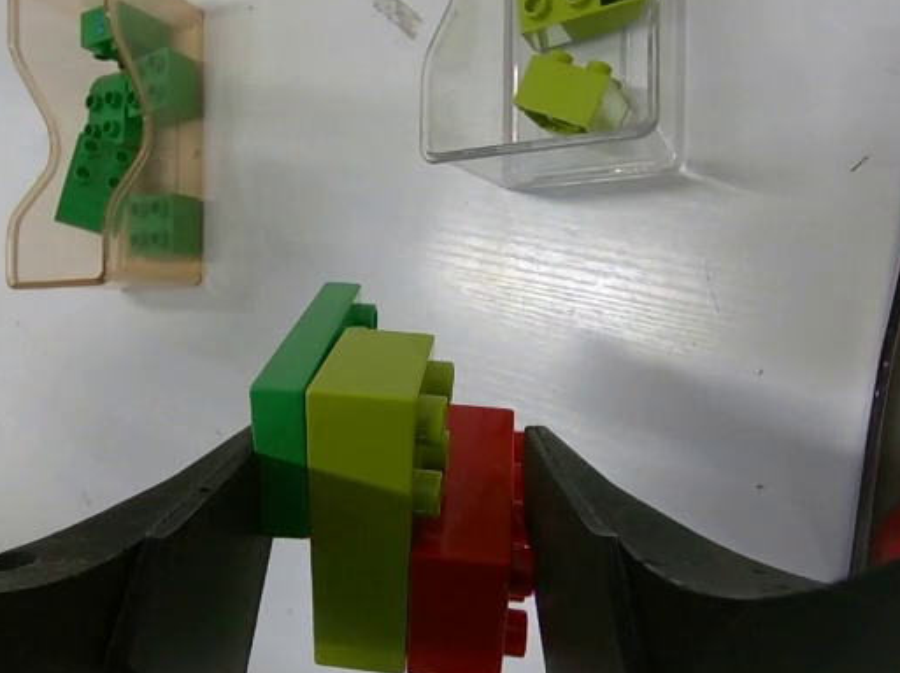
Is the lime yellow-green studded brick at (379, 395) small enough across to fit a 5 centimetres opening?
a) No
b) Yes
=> b) Yes
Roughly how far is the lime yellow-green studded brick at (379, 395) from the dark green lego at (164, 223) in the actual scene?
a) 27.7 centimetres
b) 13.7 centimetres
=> a) 27.7 centimetres
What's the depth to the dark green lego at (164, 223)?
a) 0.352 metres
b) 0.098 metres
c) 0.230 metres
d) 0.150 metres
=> a) 0.352 metres
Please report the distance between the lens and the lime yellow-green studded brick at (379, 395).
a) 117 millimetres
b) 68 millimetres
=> a) 117 millimetres
